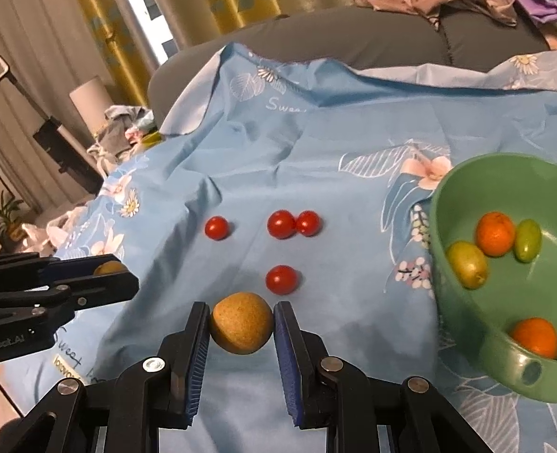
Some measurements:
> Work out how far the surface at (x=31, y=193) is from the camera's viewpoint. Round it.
About 66 inches.
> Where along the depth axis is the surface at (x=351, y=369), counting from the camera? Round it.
About 3 inches.
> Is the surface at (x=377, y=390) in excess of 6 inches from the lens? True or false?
False.
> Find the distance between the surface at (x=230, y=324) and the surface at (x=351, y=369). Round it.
About 2 inches.
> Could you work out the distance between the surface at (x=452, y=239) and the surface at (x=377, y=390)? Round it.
About 8 inches.
